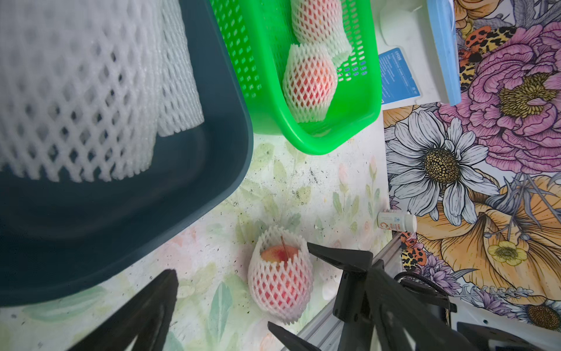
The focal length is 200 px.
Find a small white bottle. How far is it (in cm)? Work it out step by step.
Location: (396, 221)
Opposite edges: (396, 231), (397, 210)
Apparent span = √((397 - 396)² + (231 - 210)²) = 21 px
True span ≈ 5.1 cm
Depth = focal length · true span / apparent span = 200 · 5.1 / 21 = 48.6 cm
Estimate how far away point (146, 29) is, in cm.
9.1
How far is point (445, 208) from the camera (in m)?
0.597
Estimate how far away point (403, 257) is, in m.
0.681
